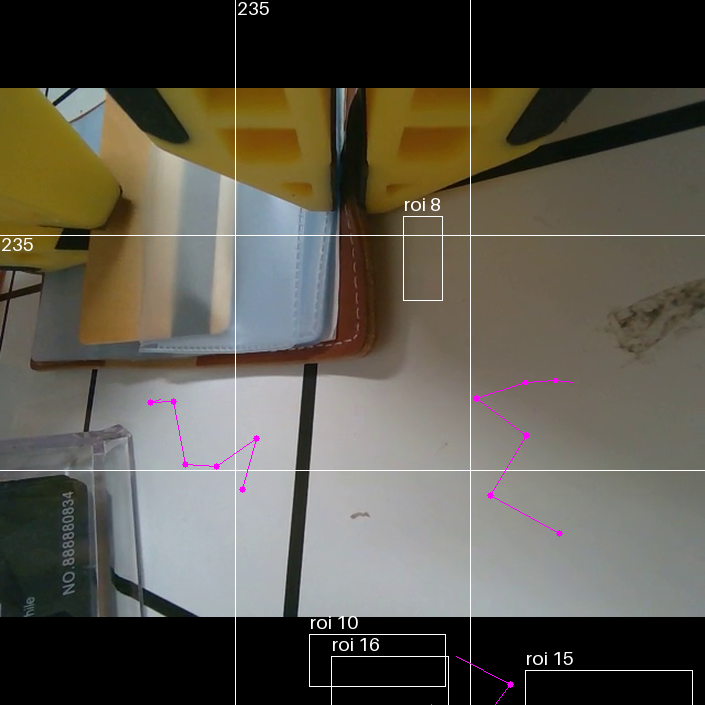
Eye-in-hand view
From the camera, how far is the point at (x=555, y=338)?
Somewhere near 7 centimeters.
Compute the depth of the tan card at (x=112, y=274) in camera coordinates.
13 centimeters or so.
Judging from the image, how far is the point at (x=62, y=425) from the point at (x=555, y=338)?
approx 17 centimeters
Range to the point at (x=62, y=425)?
16 centimeters.
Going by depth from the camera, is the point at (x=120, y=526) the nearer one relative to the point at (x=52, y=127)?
No.
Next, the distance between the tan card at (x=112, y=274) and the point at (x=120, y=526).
Just about 7 centimeters.
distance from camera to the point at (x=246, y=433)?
Estimated at 11 centimeters.
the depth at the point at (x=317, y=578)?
9 centimeters from the camera.
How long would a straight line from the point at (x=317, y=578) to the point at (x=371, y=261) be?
Looks like 7 centimeters.
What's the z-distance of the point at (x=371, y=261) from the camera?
It's roughly 9 centimeters from the lens.
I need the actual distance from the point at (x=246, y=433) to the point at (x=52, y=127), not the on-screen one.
Approximately 9 centimeters.
